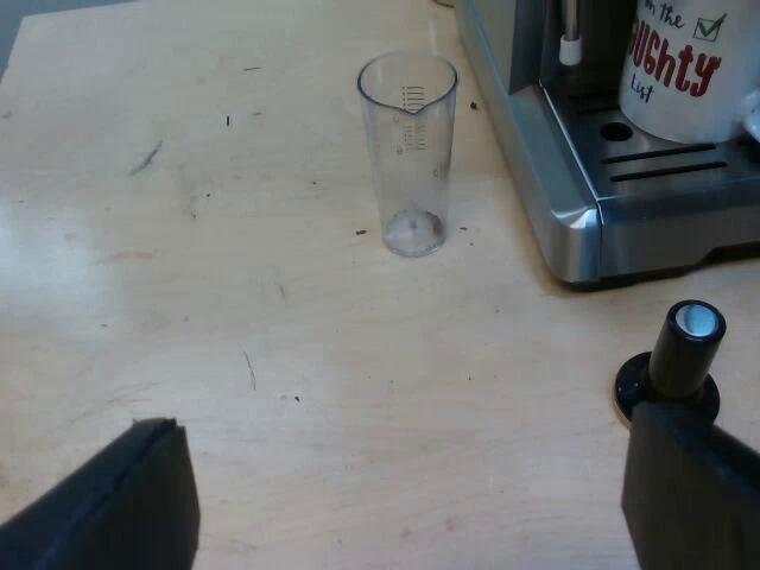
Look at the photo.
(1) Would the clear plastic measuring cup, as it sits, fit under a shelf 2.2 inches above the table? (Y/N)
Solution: N
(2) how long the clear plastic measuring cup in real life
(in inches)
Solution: That's around 4.6 inches.
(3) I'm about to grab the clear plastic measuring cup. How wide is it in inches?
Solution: roughly 1.8 inches
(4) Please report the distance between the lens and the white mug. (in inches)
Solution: It's roughly 14.9 inches from the lens.
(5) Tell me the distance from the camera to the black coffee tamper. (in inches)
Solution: That's 12.3 inches.
